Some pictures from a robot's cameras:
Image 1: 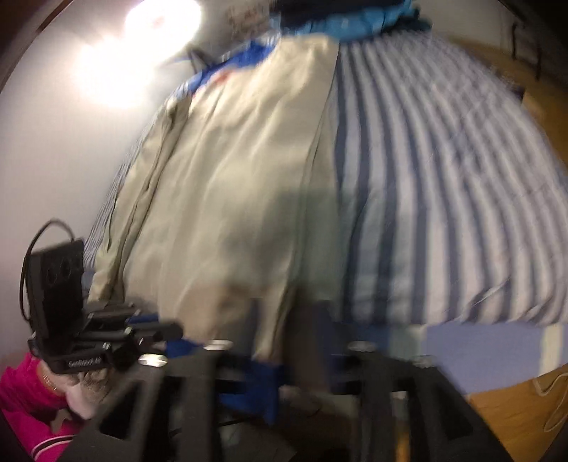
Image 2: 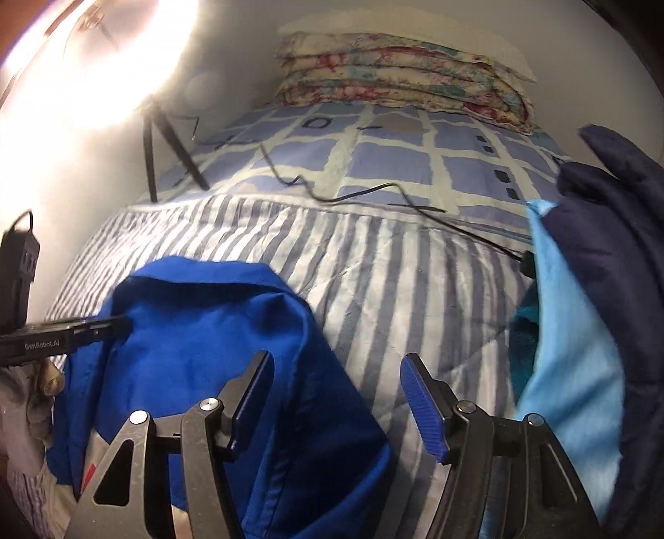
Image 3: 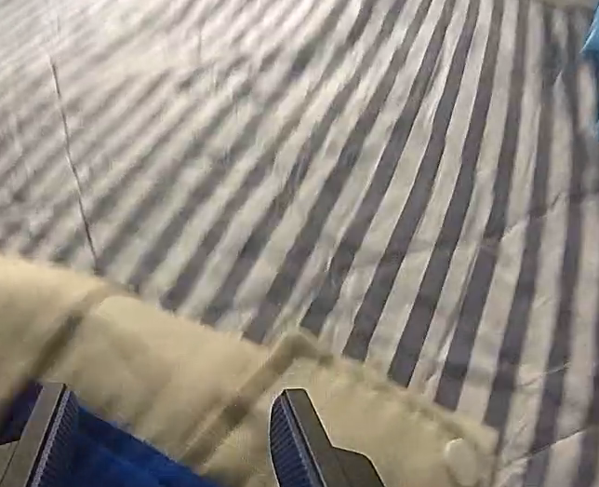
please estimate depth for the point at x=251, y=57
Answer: 37.7 cm
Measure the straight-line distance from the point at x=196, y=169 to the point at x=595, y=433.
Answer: 22.6 cm
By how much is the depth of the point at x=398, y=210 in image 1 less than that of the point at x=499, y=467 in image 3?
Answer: 5.0 cm
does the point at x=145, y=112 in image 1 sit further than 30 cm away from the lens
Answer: yes
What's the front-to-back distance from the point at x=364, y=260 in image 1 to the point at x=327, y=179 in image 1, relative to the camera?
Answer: 2.8 cm
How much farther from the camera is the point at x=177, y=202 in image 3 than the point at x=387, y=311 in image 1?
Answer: 15.5 cm
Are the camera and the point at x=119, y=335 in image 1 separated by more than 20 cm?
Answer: no
